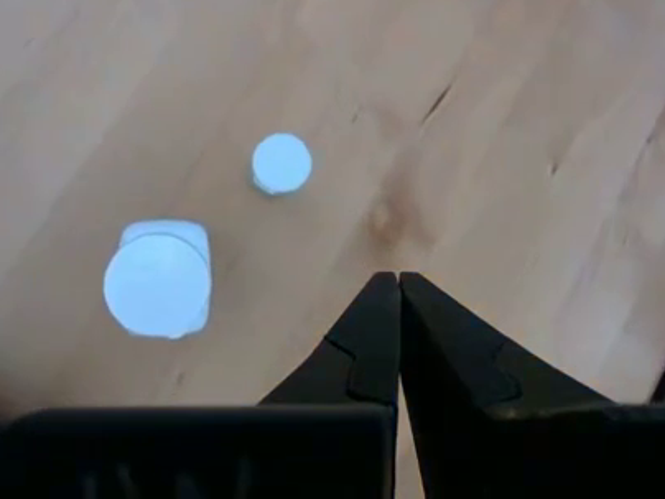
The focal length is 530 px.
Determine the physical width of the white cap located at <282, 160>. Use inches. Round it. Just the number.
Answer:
1
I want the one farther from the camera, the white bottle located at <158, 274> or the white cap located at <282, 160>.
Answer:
white cap
